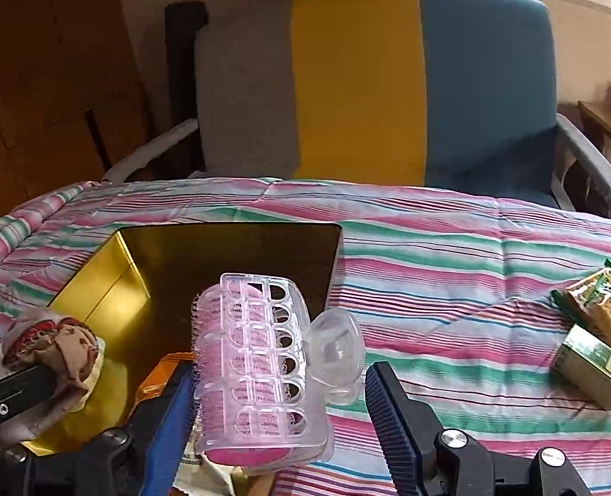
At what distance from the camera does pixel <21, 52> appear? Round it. ~82 centimeters
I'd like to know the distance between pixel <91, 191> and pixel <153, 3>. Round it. ~106 centimeters
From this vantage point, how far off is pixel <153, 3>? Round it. ~117 centimeters
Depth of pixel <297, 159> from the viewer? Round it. ~107 centimeters
